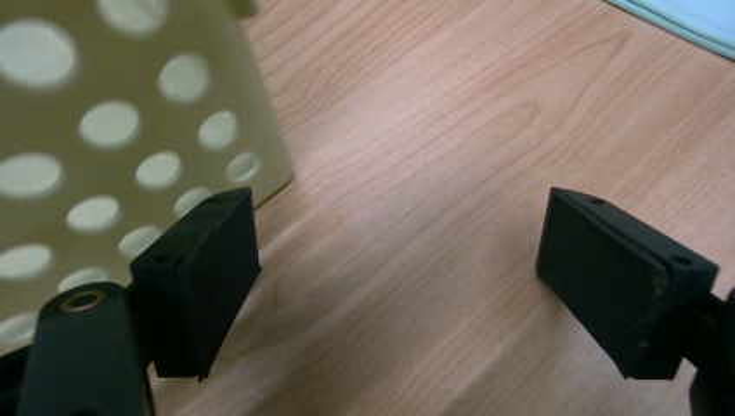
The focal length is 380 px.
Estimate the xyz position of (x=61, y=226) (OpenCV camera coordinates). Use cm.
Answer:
(-6.6, 0.4, 8.0)

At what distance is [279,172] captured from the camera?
0.376ft

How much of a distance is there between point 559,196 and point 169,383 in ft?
0.35

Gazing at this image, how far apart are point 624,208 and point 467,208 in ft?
0.15

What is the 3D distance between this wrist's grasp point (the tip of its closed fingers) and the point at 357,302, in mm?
25

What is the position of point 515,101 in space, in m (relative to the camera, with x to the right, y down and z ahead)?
(0.050, -0.037, 0.128)

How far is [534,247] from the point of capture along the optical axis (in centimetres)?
10.5

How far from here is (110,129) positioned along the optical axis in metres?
0.07

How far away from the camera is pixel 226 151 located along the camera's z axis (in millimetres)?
95

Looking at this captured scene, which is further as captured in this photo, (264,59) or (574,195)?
(264,59)

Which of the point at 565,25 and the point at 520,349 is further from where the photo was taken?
the point at 565,25

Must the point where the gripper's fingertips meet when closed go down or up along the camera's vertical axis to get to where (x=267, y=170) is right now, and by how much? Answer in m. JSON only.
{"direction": "up", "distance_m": 0.018}

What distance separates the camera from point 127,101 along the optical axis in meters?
0.07

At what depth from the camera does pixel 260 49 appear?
0.495 feet

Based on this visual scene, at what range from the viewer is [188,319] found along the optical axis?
62 millimetres

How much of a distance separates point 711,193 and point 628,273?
7.1cm

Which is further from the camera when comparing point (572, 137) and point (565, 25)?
point (565, 25)

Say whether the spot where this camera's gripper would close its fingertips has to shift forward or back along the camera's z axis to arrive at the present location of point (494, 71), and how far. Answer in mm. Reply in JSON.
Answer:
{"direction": "forward", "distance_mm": 21}

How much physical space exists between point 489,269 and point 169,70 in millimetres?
89

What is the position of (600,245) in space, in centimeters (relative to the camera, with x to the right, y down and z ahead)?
(4.4, 0.7, 7.0)

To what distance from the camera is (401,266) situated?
4.16 inches

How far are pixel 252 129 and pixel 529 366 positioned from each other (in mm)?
91

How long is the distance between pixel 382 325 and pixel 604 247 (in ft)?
0.18

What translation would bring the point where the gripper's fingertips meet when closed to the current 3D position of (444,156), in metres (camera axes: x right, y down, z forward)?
(0.015, -0.024, 0.007)

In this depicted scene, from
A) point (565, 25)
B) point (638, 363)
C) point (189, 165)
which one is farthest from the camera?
point (565, 25)

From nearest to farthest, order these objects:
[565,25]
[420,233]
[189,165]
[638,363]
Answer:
[638,363]
[189,165]
[420,233]
[565,25]

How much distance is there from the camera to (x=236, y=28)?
76 mm
